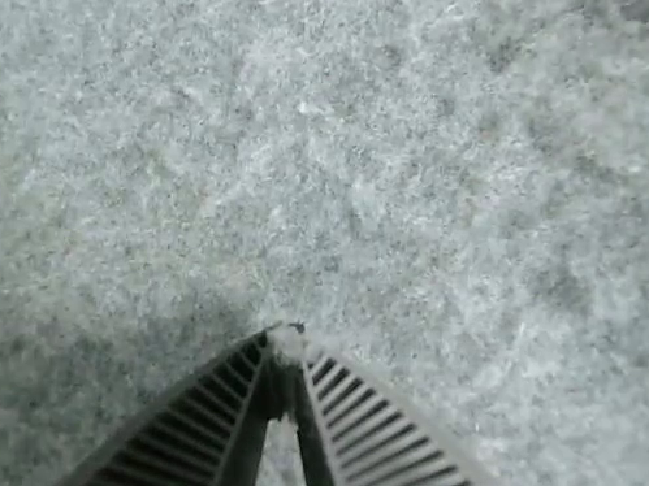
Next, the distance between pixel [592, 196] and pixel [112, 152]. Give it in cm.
11.7cm.
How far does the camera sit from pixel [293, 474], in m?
0.133m.
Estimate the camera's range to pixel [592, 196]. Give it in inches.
5.5in.
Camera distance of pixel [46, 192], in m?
0.146m.
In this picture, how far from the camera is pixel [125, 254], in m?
0.143m.
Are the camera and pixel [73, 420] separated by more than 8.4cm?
Yep.
